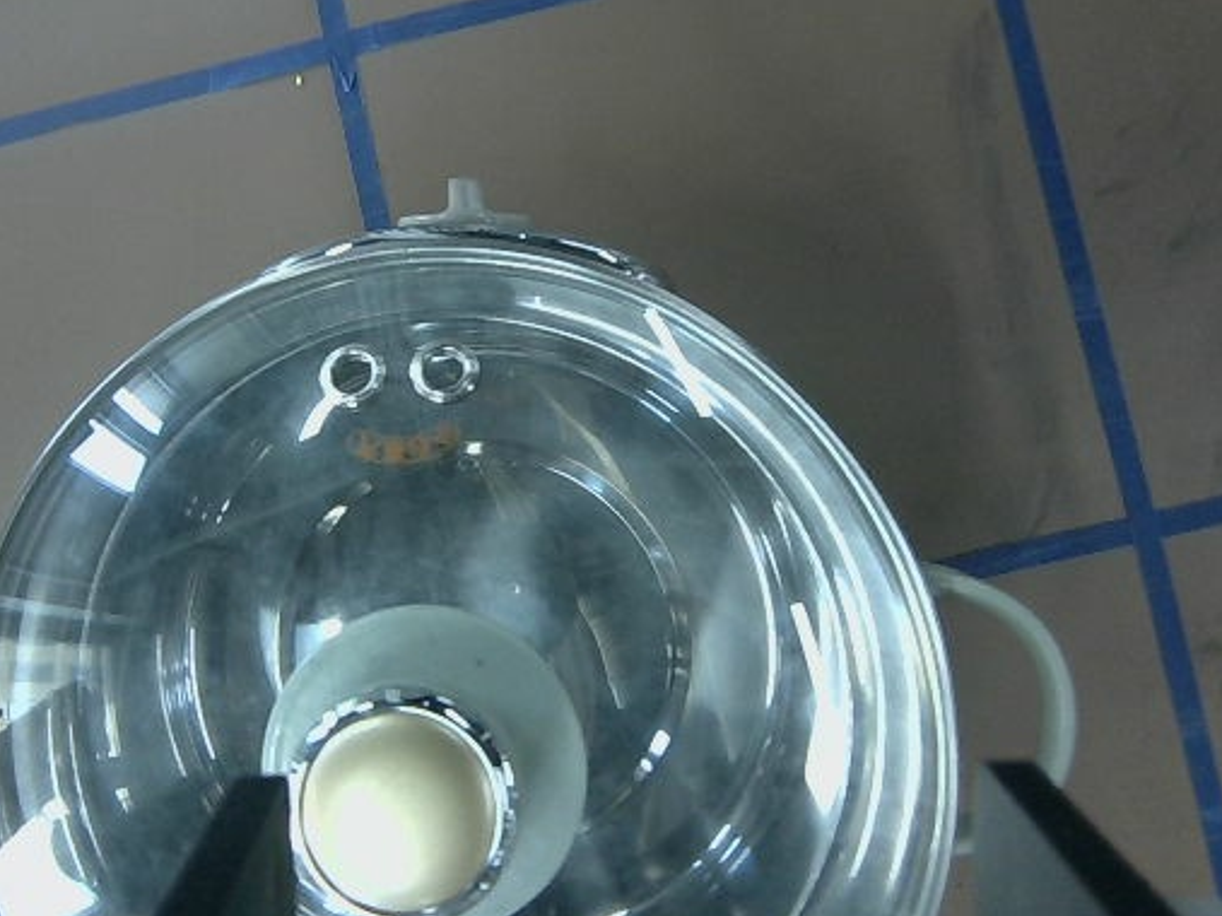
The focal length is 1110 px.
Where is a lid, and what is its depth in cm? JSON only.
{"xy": [456, 507], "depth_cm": 33.6}
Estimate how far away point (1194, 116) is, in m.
0.395
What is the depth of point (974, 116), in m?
0.398
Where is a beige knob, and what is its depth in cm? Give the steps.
Position in the image: (398, 808)
Edges: (371, 718), (425, 910)
Apparent size = √((425 - 371)² + (910 - 718)²) = 199 px
Actual size ≈ 3.7 cm
Distance = focal length · actual size / apparent size = 1110 · 3.7 / 199 = 20.6 cm
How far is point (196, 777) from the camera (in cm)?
31.4
